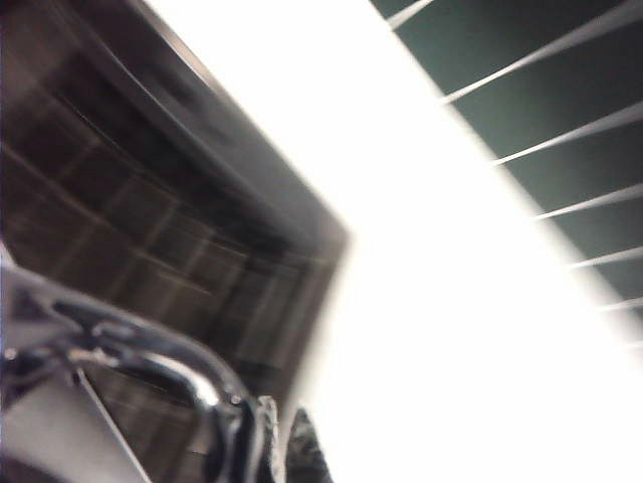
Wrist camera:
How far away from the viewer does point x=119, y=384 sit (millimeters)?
Roughly 275 millimeters.
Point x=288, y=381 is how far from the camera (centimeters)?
27.7 centimeters.
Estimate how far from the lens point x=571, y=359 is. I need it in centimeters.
The camera is 54.8 centimeters from point x=571, y=359.
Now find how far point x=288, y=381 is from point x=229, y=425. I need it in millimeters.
Somewhere around 178 millimeters.
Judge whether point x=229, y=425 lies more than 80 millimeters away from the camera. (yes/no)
yes
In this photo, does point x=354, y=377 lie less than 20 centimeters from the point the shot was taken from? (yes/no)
no
